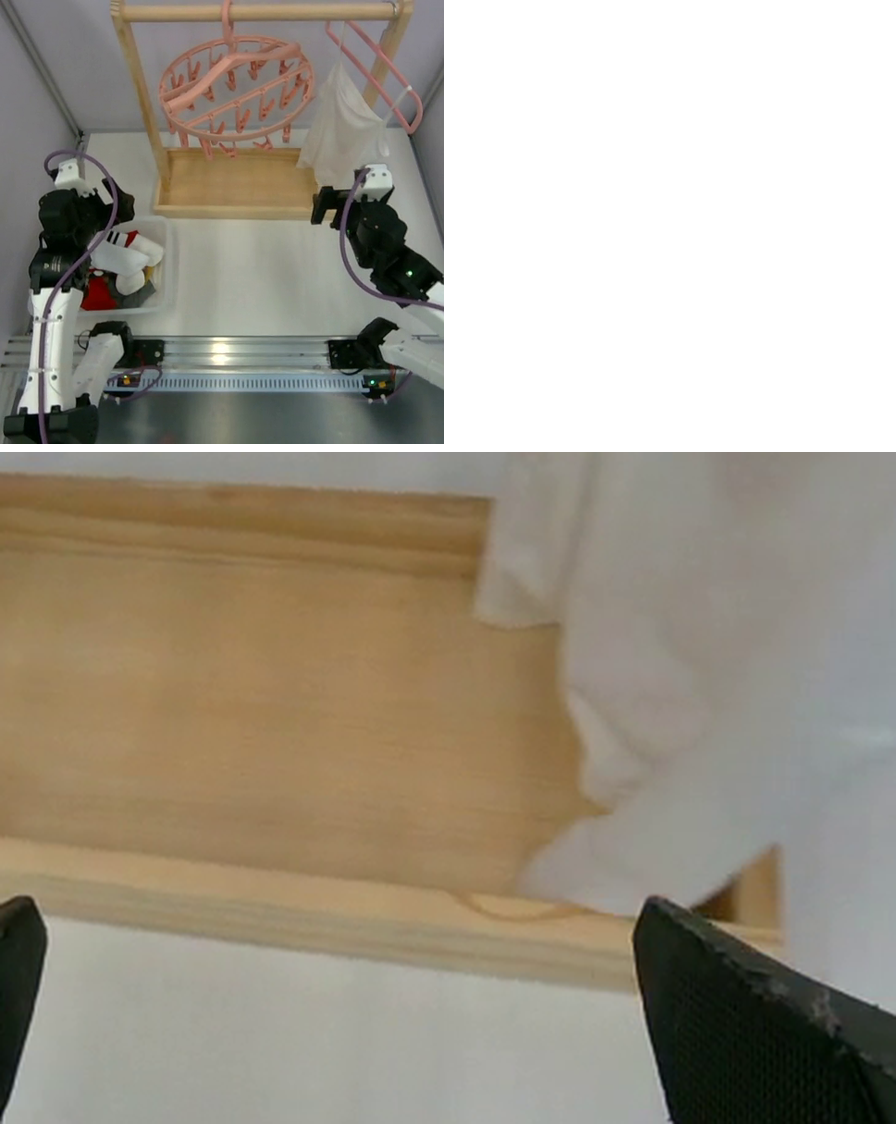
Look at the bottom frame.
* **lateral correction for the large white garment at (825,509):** right
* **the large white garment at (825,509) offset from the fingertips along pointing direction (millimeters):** 116
